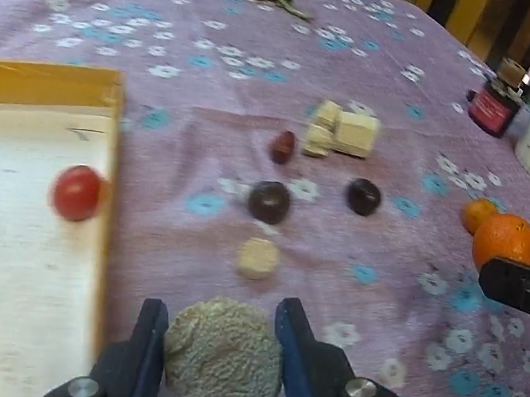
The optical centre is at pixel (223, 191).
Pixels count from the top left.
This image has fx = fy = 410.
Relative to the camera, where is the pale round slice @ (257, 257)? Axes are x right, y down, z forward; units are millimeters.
[21, 30, 223]

